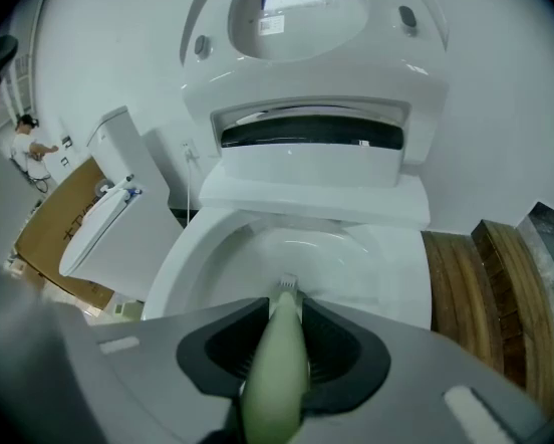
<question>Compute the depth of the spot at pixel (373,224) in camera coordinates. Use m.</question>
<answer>0.194</answer>
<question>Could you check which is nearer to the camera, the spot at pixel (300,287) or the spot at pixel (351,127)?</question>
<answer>spot at pixel (351,127)</answer>
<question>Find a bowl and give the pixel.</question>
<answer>(293,247)</answer>
